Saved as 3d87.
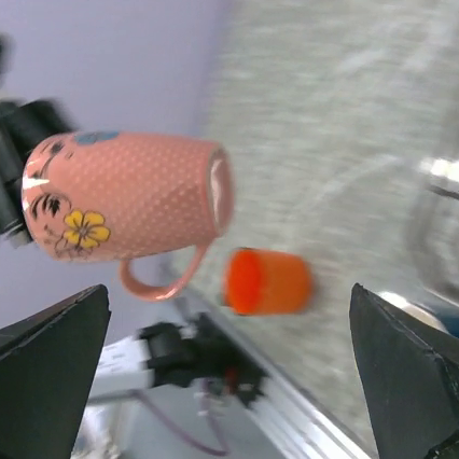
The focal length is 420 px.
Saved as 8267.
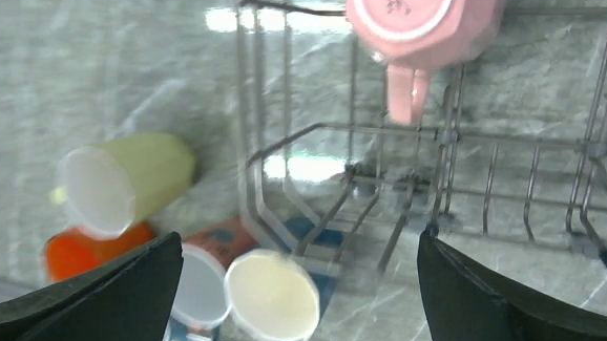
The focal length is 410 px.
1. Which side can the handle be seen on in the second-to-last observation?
Left
